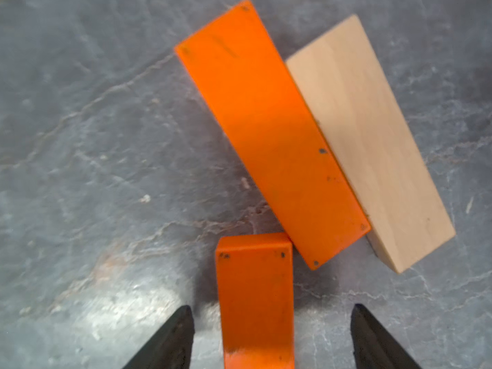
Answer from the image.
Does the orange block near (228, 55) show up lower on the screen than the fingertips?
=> no
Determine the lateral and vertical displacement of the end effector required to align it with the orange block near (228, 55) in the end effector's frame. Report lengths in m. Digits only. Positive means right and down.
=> -0.016, -0.092
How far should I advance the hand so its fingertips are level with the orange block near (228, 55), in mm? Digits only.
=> 26
